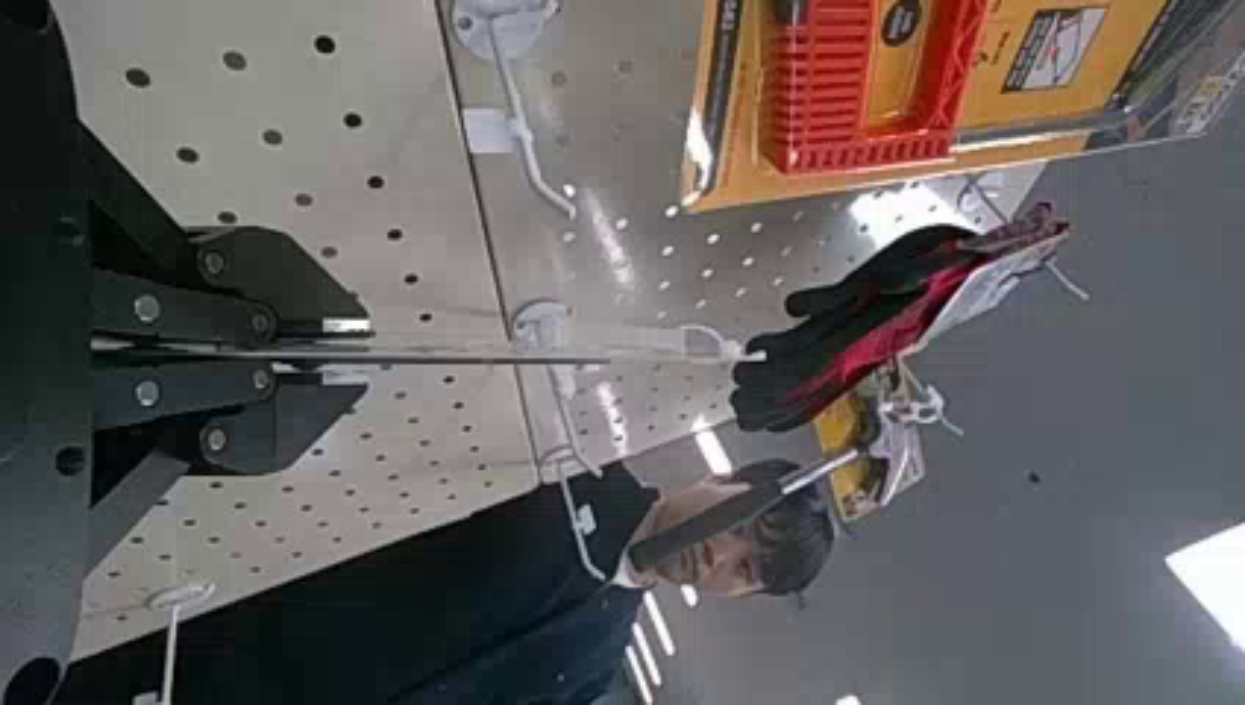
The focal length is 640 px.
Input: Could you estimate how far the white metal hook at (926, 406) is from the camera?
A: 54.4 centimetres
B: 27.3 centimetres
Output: A
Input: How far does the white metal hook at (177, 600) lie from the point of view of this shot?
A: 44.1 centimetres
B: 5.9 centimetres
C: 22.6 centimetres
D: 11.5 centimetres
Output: A
